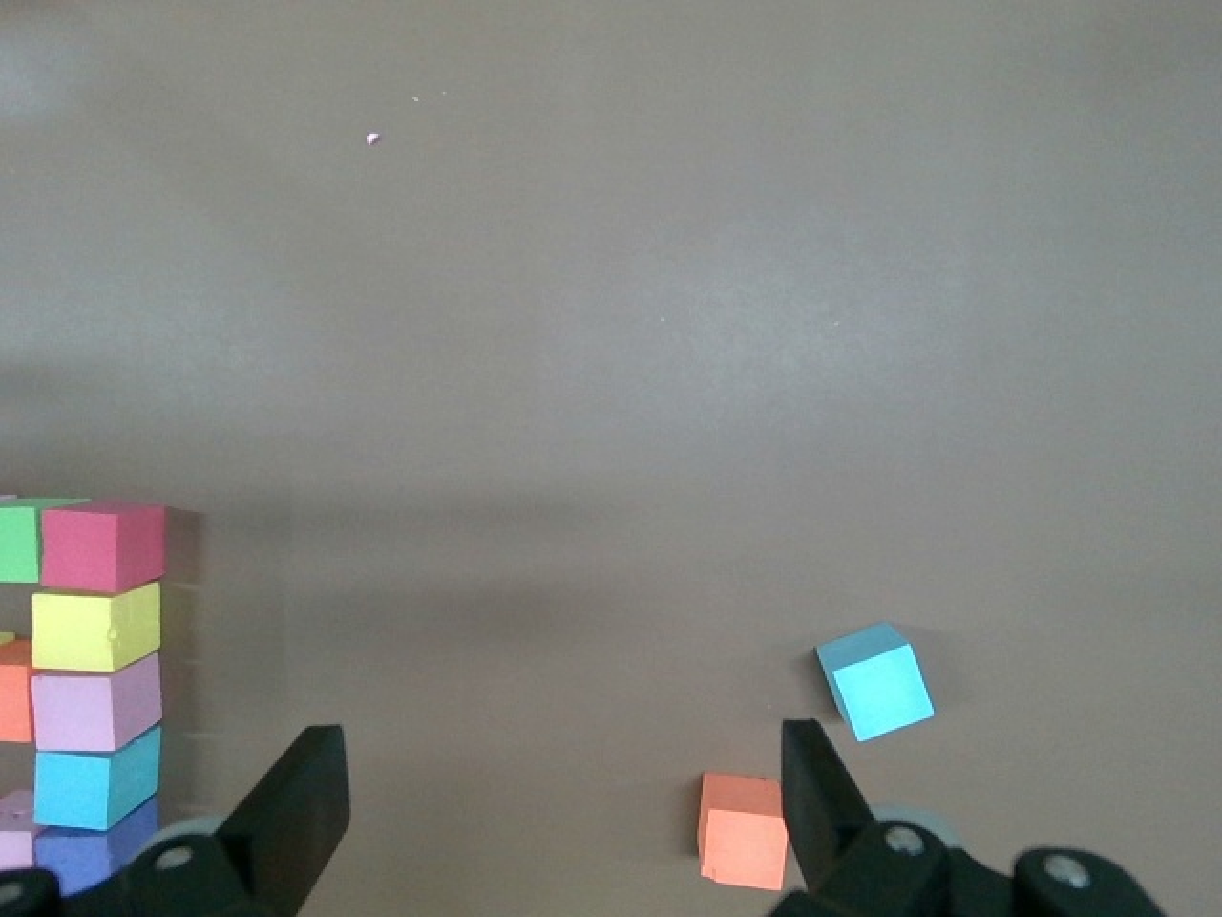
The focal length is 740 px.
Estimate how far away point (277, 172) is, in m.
0.585
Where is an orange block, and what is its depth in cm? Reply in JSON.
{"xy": [739, 839], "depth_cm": 56.4}
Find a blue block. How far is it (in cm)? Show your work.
Pixel: (871, 667)
Opposite edges: (858, 633), (893, 728)
Size in pixels = sqrt((893 - 858)^2 + (728 - 633)^2) = 101 px
True size: about 7.5 cm
Distance = focal length * true size / size in pixels = 740 * 7.5 / 101 = 55.0 cm
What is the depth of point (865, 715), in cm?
55.4
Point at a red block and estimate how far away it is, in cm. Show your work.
Pixel: (100, 545)
Opposite edges: (104, 503), (104, 591)
Size in pixels = 591 - 503 = 88 px
True size: about 6.7 cm
Distance = focal length * true size / size in pixels = 740 * 6.7 / 88 = 56.3 cm
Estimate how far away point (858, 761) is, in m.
0.609
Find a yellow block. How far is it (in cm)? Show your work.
Pixel: (83, 631)
Opposite edges: (96, 595), (96, 671)
Size in pixels = 671 - 595 = 76 px
True size: about 6.0 cm
Distance = focal length * true size / size in pixels = 740 * 6.0 / 76 = 58.4 cm
